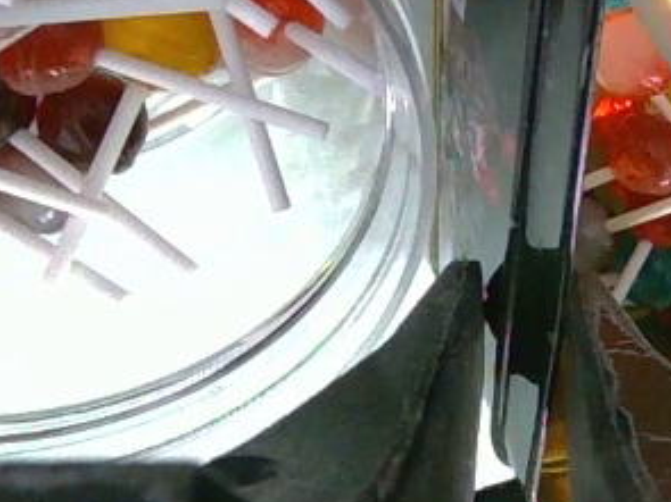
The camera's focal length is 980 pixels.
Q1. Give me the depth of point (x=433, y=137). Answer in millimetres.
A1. Estimated at 169 millimetres.

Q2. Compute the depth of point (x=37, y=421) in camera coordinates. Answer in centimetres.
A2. The camera is 19.7 centimetres from point (x=37, y=421).

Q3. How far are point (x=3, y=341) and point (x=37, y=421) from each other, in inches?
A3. Best guess: 0.8 inches.

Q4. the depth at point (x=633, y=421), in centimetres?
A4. Roughly 8.7 centimetres.

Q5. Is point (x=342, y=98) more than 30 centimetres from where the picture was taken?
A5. no

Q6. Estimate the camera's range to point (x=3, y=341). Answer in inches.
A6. 7.2 inches or so.

